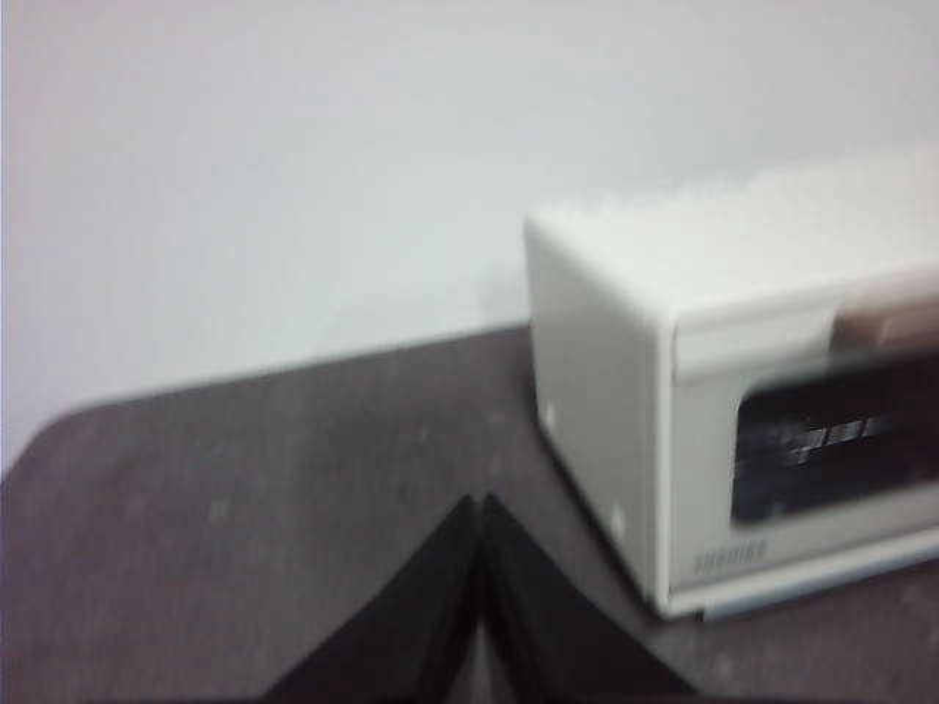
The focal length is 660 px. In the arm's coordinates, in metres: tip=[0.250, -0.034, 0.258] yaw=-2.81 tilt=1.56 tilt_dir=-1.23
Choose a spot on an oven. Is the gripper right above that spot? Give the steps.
Oven: pixel (602, 367)
Going straight down, the gripper lands: below the picture
Error right in the picture ≈ 0.052 m
Error up in the picture ≈ 0.220 m
Picture right, in the arm's axes = (cos(yaw), sin(yaw)) = (cos(-2.81), sin(-2.81)) = (-0.946, -0.326)
Picture up, in the arm's axes = (-sin(yaw), cos(yaw)) = (0.326, -0.946)
Move = error right × picture right + error up × picture up = 0.052 × (-0.946, -0.326) + 0.220 × (0.326, -0.946) = (0.023, -0.225) m
Target = tip + move = (0.250, -0.034) + (0.023, -0.225) = (0.273, -0.259) m
Distance to move = √(0.023² + (-0.225)²) = 0.226 m
Lined up (within 0.02 m)? 0.226 ≥ 0.02, so no
